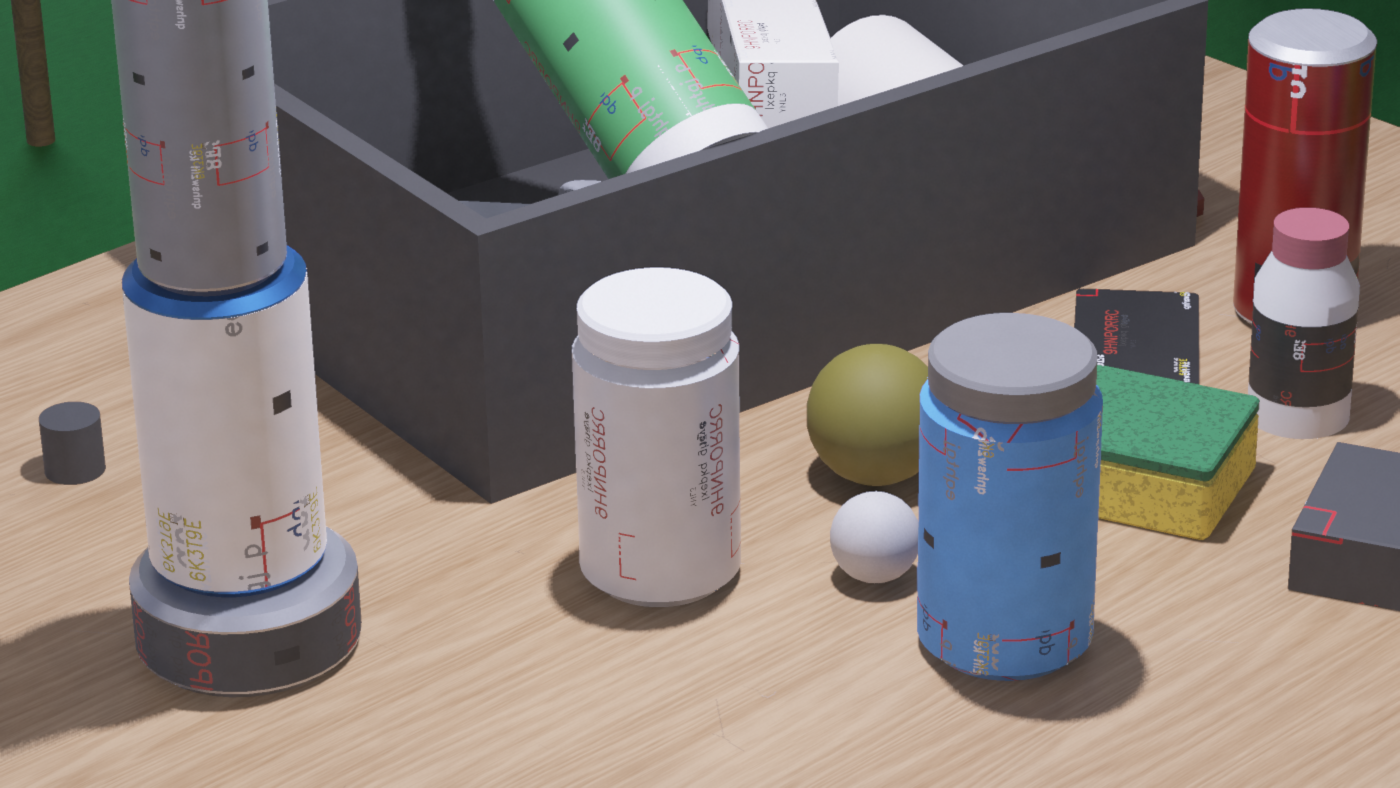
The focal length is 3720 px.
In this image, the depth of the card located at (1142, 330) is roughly 161 cm.
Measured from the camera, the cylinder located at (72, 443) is 150 cm away.
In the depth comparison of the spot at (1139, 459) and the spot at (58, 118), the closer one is the spot at (1139, 459).
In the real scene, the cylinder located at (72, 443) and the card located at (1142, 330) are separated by 46 cm, point to point.
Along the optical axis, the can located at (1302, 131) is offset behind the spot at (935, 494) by 21 cm.
